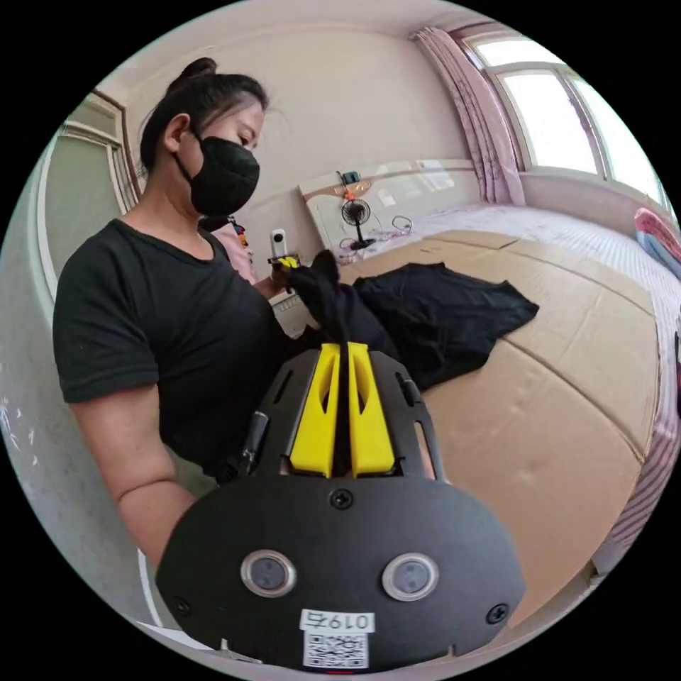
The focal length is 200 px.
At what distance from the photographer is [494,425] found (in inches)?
8.57

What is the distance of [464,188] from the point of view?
5.538 ft

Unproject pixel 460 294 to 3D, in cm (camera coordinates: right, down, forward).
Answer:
(31.1, -13.2, 46.5)

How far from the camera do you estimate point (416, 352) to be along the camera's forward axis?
1.232 ft

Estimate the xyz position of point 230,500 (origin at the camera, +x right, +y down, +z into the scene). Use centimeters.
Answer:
(-3.2, 4.4, 4.0)

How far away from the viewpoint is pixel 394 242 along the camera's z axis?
1.262m

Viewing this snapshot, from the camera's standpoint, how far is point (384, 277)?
71.1cm

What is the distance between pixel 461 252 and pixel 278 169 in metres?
1.664

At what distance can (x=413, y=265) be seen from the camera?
2.368ft

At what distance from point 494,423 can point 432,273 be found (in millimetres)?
541

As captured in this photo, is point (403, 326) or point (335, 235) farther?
point (335, 235)

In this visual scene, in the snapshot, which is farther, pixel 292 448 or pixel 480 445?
pixel 480 445

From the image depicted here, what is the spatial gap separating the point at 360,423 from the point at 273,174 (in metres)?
2.053

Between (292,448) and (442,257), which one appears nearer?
(292,448)

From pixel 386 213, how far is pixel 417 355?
1765 millimetres

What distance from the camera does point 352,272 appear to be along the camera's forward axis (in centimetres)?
95.5

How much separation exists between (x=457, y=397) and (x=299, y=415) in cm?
29.0

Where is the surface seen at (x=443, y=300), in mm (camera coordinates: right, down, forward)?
(260, -115, 472)

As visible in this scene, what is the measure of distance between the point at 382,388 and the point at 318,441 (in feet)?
0.120

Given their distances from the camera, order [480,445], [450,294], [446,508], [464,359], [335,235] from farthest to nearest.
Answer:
[335,235] → [450,294] → [464,359] → [480,445] → [446,508]

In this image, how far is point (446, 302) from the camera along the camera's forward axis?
459 millimetres

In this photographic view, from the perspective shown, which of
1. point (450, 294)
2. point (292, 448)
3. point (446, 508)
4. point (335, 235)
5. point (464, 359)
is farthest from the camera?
point (335, 235)

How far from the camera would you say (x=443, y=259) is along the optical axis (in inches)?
29.45
